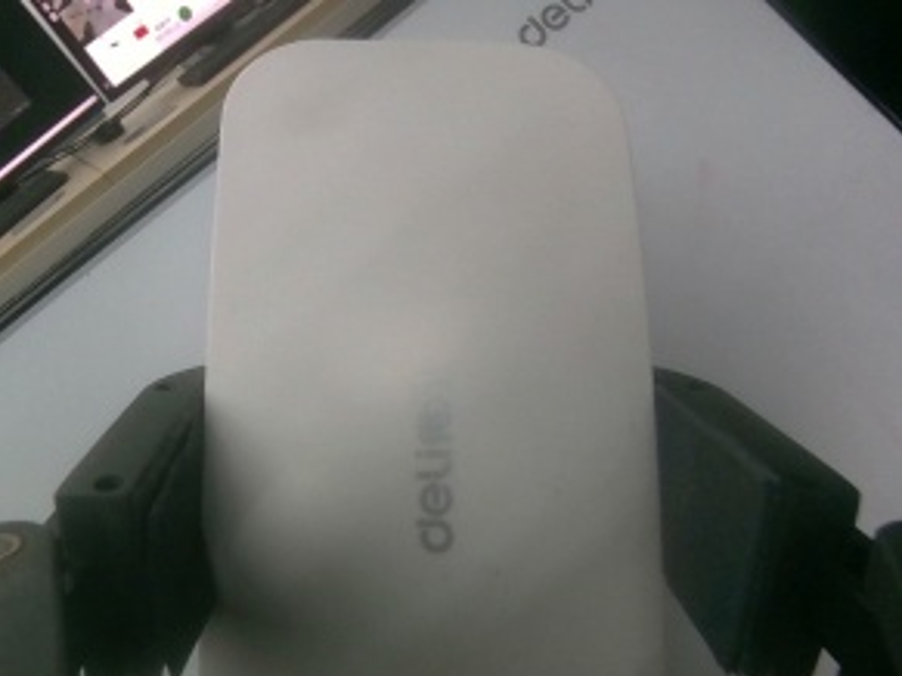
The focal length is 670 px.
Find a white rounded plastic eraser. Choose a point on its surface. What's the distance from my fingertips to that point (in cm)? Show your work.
Where the fingertips would meet: at (421, 410), depth ~ 11.2 cm
White rounded plastic eraser: at (429, 469), depth ~ 8.7 cm
Ahead = object depth - fingertip depth = 8.7 - 11.2 = -2.5 cm
Right of the fingertips ~ -0.1 cm
Down from the fingertips ~ 0.6 cm
Total distance = sqrt(ahead**2 + right**2 + down**2) = sqrt((-2.5)**2 + (-0.1)**2 + 0.6**2) = 2.6 cm
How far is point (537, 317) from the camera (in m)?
0.091
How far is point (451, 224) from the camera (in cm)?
9.4
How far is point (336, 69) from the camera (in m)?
0.101
